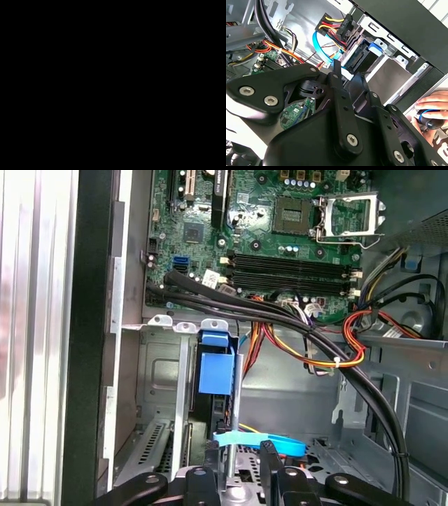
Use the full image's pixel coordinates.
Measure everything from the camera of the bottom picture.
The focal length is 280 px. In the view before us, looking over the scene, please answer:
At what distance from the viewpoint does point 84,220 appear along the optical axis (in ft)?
0.499

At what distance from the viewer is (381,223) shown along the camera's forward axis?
29.5cm

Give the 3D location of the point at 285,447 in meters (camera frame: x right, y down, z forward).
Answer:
(0.039, 0.068, 0.176)

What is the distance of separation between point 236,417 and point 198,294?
0.116 meters

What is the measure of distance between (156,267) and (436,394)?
0.286 m

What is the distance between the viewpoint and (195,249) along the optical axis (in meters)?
0.311

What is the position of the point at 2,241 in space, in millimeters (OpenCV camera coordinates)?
(-254, -114, 313)

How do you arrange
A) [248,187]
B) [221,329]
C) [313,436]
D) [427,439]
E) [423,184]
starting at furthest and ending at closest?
[313,436] > [248,187] > [423,184] > [427,439] > [221,329]

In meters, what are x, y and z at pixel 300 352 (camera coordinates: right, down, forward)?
(0.092, 0.014, 0.338)

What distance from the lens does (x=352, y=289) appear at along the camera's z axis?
12.21 inches

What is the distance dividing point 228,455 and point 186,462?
0.029 m

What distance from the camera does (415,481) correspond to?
0.711 feet

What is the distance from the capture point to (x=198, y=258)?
31.2 cm

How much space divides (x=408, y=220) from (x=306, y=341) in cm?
14.9

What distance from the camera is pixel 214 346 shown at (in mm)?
181

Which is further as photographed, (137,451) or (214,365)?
(137,451)

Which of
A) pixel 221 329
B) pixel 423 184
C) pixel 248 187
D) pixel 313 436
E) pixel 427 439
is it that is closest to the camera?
pixel 221 329

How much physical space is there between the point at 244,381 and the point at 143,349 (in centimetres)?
12.7

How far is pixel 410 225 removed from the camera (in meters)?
0.259

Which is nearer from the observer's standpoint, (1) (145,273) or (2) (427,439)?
(2) (427,439)

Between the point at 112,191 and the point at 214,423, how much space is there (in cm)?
15.4

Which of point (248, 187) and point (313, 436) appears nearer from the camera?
point (248, 187)

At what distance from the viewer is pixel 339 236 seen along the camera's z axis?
1.002ft
